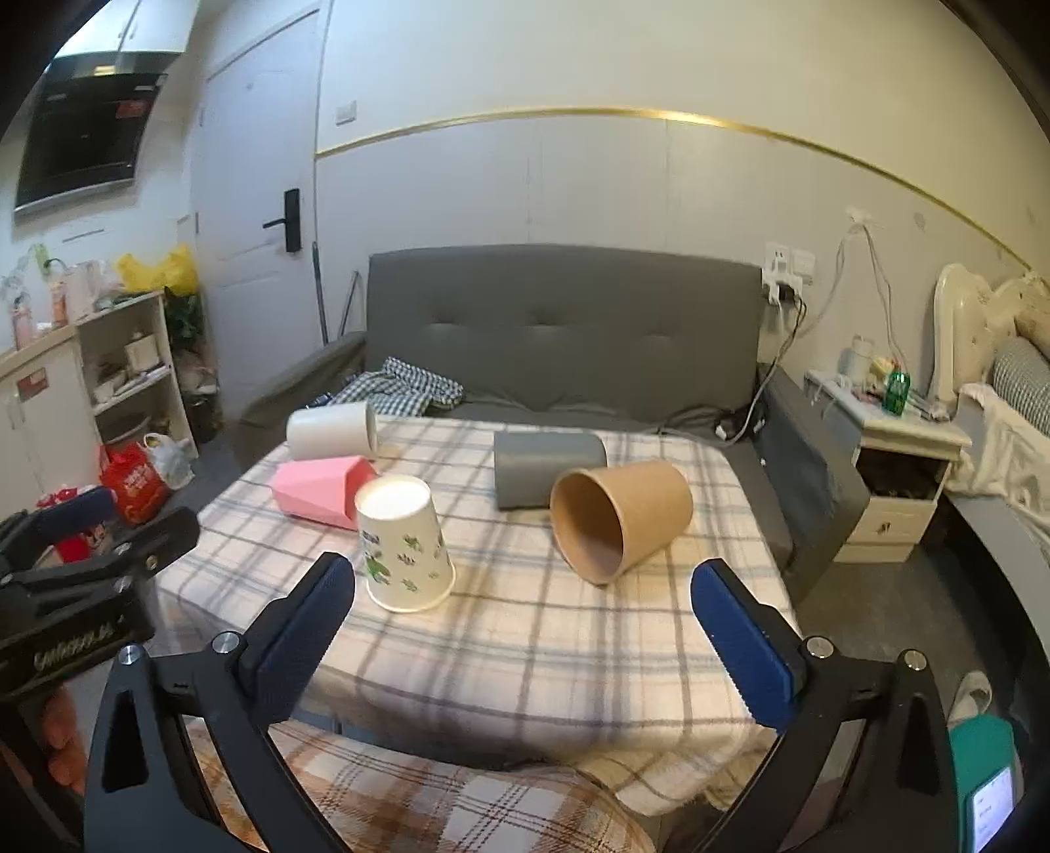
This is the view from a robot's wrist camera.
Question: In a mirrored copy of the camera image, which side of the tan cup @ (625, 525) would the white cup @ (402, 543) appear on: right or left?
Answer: Right.

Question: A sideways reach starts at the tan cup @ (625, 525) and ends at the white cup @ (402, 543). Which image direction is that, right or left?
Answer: Left.

